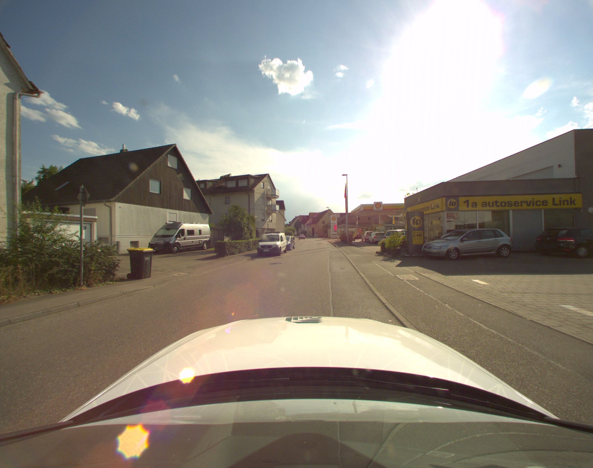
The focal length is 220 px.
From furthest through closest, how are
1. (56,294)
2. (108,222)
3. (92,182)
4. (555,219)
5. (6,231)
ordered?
(555,219) > (92,182) > (108,222) > (6,231) > (56,294)

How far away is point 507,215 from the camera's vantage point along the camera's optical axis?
43.2ft

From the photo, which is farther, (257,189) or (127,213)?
(257,189)

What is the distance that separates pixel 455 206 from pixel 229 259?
46.4ft

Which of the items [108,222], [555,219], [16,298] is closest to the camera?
[16,298]

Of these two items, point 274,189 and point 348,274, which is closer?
point 348,274

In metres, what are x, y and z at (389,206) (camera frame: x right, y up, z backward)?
(12.65, 3.65, -31.57)

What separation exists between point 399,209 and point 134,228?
30.7 meters

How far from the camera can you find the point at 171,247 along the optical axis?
685 inches

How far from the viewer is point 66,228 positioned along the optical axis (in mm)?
6811

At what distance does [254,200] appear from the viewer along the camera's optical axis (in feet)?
118

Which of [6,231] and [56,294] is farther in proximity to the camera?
[6,231]

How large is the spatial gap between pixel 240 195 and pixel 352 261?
1119 inches

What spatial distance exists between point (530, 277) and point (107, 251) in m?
13.4

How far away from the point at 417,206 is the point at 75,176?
3094 cm

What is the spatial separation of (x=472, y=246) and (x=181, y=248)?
64.9ft

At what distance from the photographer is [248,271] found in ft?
31.1

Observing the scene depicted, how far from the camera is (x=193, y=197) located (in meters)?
24.1

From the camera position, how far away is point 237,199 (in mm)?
36746

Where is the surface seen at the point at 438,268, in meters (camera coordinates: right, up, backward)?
(5.43, -1.42, -8.78)

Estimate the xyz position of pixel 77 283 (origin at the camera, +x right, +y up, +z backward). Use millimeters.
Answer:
(-6267, -1400, -6230)

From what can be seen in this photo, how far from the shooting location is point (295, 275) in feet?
28.0

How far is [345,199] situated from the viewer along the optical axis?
98.3 feet
